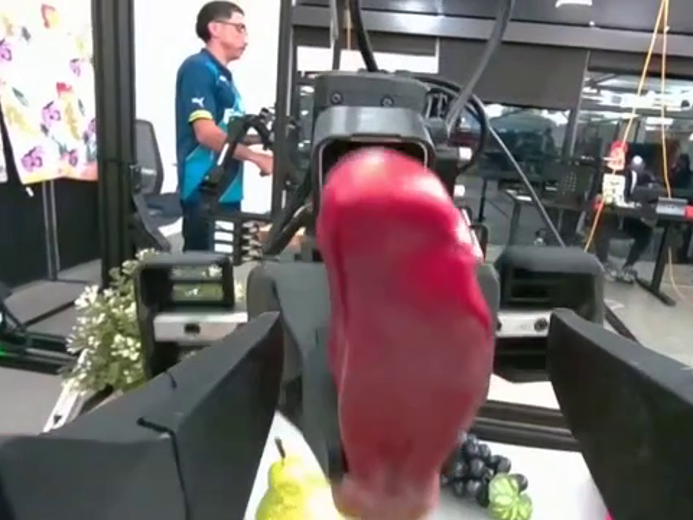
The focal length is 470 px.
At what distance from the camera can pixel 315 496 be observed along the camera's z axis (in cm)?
39.2

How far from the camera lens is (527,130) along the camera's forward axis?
399.6 centimetres

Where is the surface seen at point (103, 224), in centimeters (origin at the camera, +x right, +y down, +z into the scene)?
(-29.5, -4.3, 59.5)

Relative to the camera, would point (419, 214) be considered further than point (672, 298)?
No

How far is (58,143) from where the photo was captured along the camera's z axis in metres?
2.307

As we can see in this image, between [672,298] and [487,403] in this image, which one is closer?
[487,403]

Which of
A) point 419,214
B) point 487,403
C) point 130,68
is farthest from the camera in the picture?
point 487,403

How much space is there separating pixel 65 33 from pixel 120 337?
2.361 m

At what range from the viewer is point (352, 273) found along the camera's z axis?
0.296 ft

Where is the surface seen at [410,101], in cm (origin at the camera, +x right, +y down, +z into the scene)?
(2.9, -6.9, 20.4)

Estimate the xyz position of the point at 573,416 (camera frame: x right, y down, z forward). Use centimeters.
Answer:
(4.6, 3.1, 9.1)

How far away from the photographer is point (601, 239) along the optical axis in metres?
3.983

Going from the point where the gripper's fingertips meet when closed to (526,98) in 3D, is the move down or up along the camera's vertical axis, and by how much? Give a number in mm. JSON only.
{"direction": "up", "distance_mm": 1416}

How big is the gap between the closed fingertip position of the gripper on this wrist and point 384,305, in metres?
0.021

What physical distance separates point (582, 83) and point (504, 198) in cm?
116.6

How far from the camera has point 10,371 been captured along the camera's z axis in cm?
72.3

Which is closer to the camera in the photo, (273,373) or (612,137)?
(273,373)

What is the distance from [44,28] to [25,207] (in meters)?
0.794

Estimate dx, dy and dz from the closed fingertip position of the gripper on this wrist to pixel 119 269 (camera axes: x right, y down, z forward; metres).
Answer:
(-0.299, -0.007, 0.495)

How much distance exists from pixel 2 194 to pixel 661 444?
101.78 inches

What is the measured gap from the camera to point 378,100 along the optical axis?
0.203 m

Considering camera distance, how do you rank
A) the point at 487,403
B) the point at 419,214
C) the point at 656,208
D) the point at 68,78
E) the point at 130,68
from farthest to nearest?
the point at 656,208
the point at 68,78
the point at 487,403
the point at 130,68
the point at 419,214

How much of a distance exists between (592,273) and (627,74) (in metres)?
4.549

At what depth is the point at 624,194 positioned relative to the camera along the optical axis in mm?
3811

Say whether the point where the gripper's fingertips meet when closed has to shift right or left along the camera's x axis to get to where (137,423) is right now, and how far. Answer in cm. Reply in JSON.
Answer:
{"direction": "left", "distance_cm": 4.5}

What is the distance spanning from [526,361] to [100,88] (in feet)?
1.868

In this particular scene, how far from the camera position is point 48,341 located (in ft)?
2.505
